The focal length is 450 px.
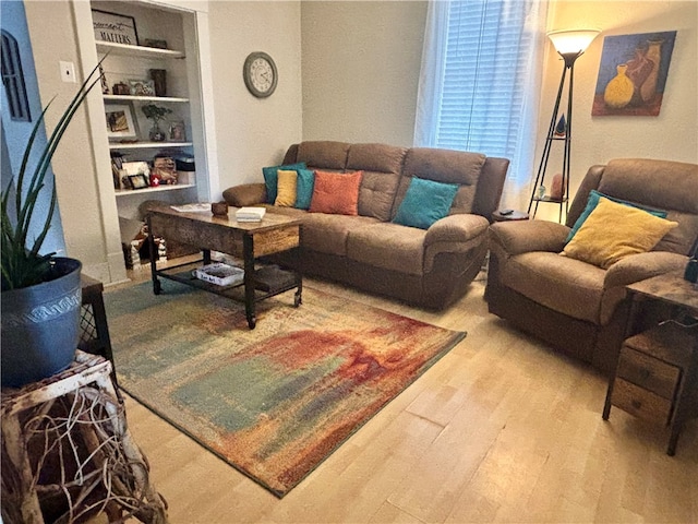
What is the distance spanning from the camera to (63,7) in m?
2.72

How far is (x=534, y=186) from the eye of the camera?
3.26m

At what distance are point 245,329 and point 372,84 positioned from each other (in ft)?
8.35

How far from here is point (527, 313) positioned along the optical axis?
8.09 feet

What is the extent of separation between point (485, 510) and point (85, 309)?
1410 millimetres

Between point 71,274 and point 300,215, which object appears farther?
point 300,215

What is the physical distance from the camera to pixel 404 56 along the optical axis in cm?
377

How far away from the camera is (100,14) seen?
10.9 feet

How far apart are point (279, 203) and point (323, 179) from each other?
412 mm

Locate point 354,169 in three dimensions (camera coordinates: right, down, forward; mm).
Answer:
(50, -765, 3744)

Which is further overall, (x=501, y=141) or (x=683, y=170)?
(x=501, y=141)

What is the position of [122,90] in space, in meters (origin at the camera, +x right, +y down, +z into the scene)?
(-1.75, -1.33, 3.48)

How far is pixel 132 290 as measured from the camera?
10.2ft

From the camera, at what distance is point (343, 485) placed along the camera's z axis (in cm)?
149

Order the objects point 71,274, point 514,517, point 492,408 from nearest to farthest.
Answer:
point 71,274, point 514,517, point 492,408

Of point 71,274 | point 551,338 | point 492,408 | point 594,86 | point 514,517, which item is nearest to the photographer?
point 71,274

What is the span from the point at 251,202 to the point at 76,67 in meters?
1.44

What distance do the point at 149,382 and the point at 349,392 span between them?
0.90 metres

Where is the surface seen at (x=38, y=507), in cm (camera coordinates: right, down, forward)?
(-70, 56, 102)

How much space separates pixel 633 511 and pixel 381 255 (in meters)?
1.84

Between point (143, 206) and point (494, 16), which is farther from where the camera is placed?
point (143, 206)

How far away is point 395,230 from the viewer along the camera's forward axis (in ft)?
9.86

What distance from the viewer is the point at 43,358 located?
0.98 m
